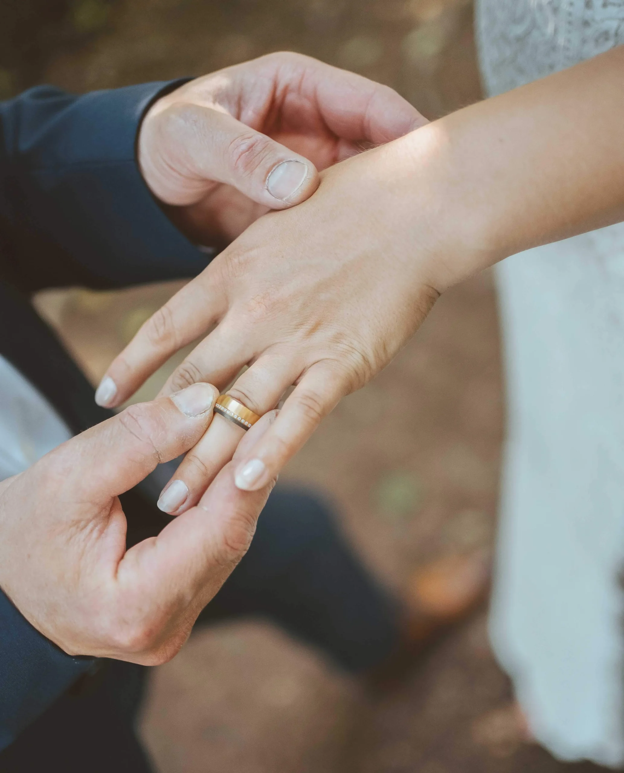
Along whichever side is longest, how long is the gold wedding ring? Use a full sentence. The maximum extent of the gold wedding ring is roughly 1.9 cm.
